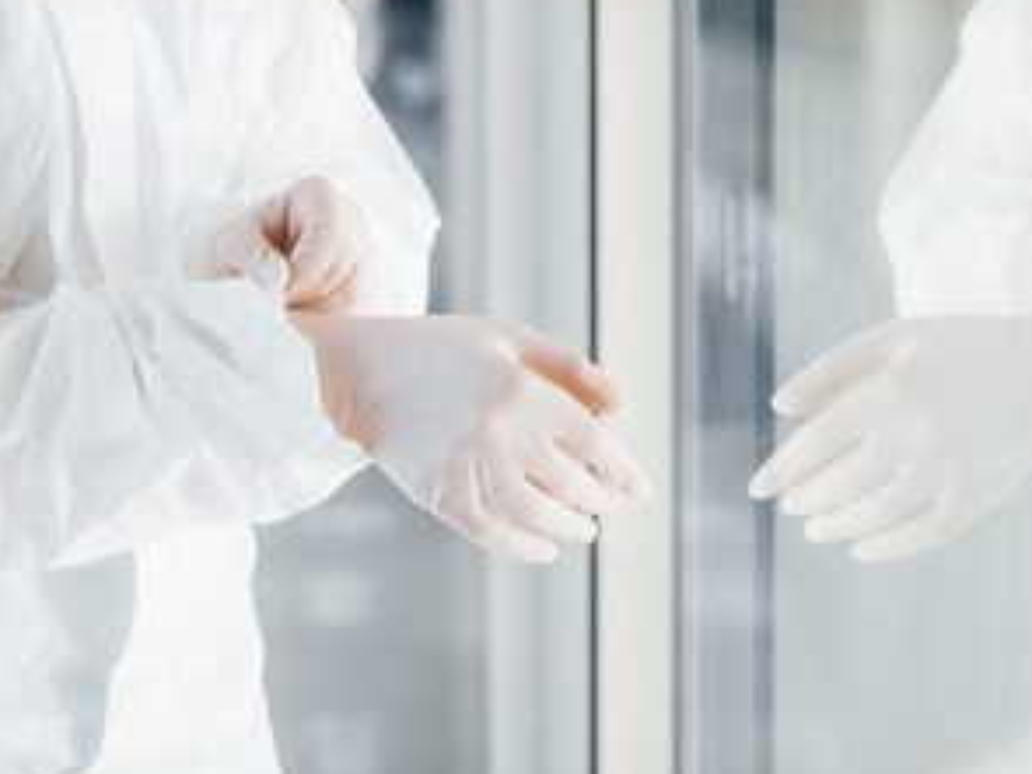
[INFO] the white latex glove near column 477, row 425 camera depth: 133.2 cm
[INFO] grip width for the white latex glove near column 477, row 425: 9.6 cm
